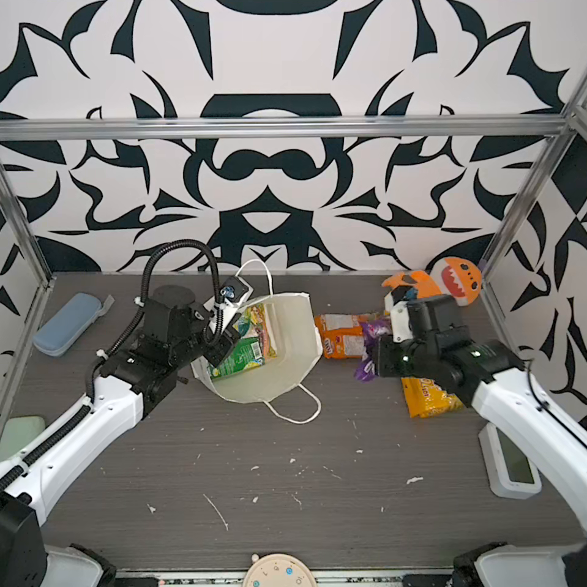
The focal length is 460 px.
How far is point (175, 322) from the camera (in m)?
0.61
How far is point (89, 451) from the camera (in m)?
0.52
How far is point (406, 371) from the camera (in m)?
0.71
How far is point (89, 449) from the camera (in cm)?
51.5
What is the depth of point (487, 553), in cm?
66.4
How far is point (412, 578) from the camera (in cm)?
77.5
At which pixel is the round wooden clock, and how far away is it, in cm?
(273, 584), 74.9 cm
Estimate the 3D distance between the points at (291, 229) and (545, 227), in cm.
57.0
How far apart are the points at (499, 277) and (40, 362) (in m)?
1.18
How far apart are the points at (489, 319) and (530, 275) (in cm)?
14.5
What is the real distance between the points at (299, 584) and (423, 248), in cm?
87.2
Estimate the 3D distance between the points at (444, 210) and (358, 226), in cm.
20.8
